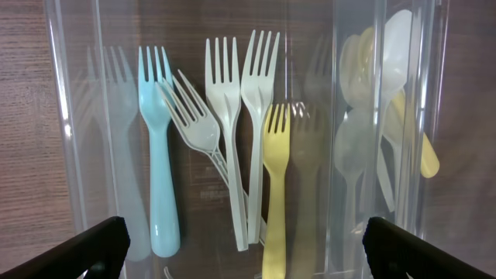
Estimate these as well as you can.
Give the straight-line distance between the blue fork at column 164, row 223 and the tool tip. No need to be exact. Use a full sentence.
=> The Euclidean distance from the gripper fingertips to the blue fork at column 164, row 223 is 121 mm.
L/R offset to the yellow fork at column 276, row 130 from the tips? No need to be exact. Use a full sentence.
=> Centering the tool tip on the yellow fork at column 276, row 130 calls for a sideways translation of 23 mm right.
